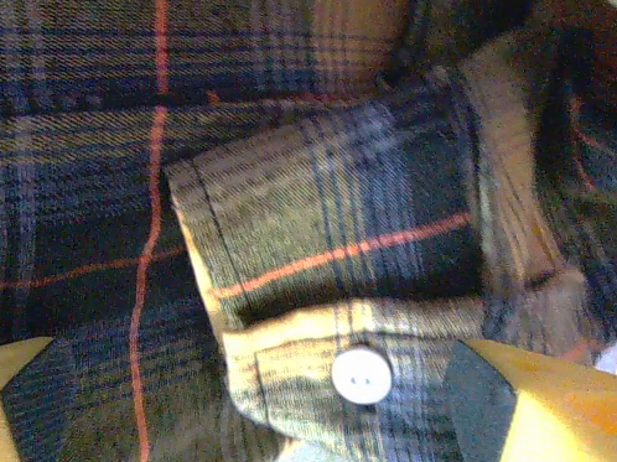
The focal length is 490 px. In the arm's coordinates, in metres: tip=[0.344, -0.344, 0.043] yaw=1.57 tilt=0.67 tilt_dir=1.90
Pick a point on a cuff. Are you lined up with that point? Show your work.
Cuff: pixel (335, 257)
Going straight down, the gripper lands at: (232, 310)
Error right in the picture ≈ 0.019 m
Error up in the picture ≈ 0.011 m
Picture right, in the arm's axes = (cos(yaw), sin(yaw)) = (cos(1.57), sin(1.57)) = (0.001, 1.000)
Picture up, in the arm's axes = (-sin(yaw), cos(yaw)) = (-1.000, 0.001)
Move = error right × picture right + error up × picture up = 0.019 × (0.001, 1.000) + 0.011 × (-1.000, 0.001) = (-0.011, 0.019) m
Target = tip + move = (0.344, -0.344) + (-0.011, 0.019) = (0.333, -0.325) m
Length of the move = √((-0.011)² + 0.019²) = 0.022 m
Lined up (within 0.02 m)? 0.022 ≥ 0.02, so no
